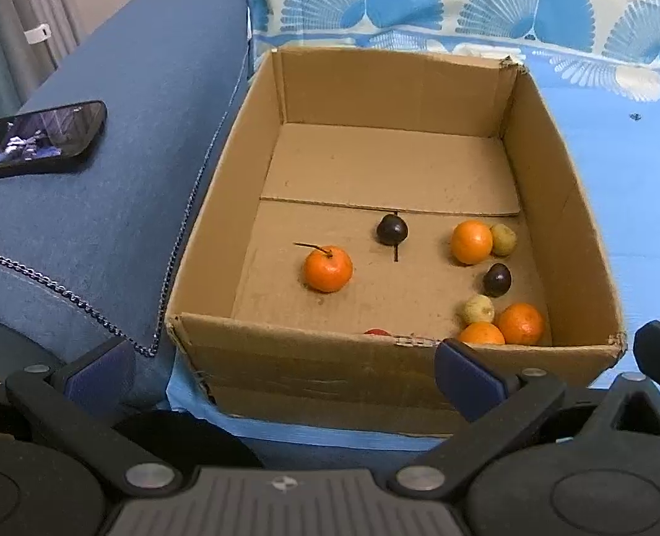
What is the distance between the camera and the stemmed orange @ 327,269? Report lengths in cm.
About 36.6 cm from the camera.
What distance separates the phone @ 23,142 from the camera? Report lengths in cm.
About 29.6 cm.
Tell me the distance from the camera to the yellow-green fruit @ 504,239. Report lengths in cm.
The camera is 39.1 cm from the yellow-green fruit @ 504,239.
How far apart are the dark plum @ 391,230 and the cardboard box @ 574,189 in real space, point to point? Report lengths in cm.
About 16.6 cm, straight-line.
